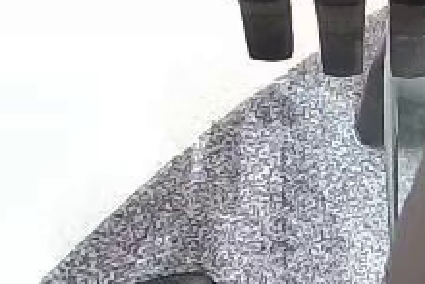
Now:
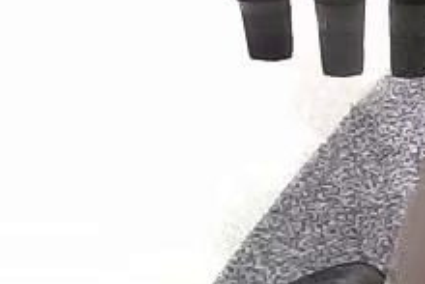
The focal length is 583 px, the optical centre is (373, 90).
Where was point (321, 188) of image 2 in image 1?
[170, 198]
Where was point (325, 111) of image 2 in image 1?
[185, 124]
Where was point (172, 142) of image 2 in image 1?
[20, 136]
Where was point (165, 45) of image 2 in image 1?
[27, 38]
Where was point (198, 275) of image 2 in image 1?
[26, 273]
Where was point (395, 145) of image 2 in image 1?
[249, 165]
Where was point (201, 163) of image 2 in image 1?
[48, 161]
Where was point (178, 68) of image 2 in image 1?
[38, 63]
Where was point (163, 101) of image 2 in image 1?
[16, 94]
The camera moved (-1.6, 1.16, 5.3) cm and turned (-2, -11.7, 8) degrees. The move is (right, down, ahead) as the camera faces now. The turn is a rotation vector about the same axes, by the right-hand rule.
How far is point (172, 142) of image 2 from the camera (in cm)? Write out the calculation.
Same point in image 1: (20, 136)
Lens distortion: small
With the camera's turn undone = (20, 136) rotated by (2, 11.7, -8) degrees = (174, 149)
Parallax in y = 149 - 142 = 7 px, too small to triangulate
Estimated depth ≈ 56.3 cm
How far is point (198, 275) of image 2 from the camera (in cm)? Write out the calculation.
Same point in image 1: (26, 273)
Lens distortion: small
With the camera's turn undone = (26, 273) rotated by (2, 11.7, -8) degrees = (198, 270)
Parallax in y = 270 - 275 = -5 px, too small to triangulate
Estimated depth ≈ 53.7 cm
